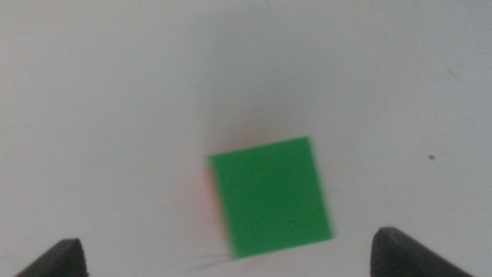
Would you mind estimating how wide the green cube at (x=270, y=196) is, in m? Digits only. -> 0.046
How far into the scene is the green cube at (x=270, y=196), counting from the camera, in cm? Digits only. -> 20.0
